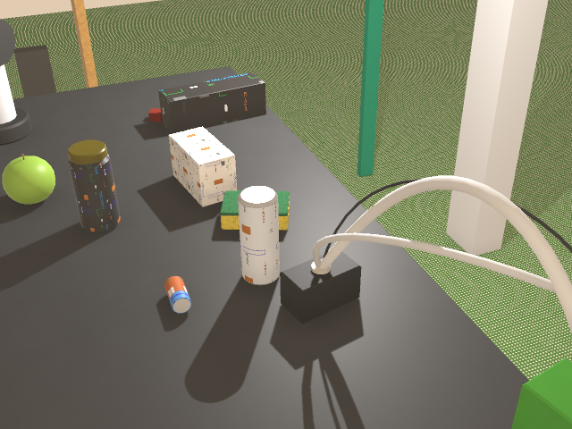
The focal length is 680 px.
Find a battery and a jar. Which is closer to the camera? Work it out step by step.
Battery: at (178, 294), depth ≈ 89.2 cm
Jar: at (94, 185), depth ≈ 101.3 cm
Comparison: 89.2 < 101.3
Closer: battery
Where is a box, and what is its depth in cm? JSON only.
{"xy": [203, 165], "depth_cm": 108.6}
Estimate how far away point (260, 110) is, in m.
1.419
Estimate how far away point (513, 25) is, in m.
2.049
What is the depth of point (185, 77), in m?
1.618
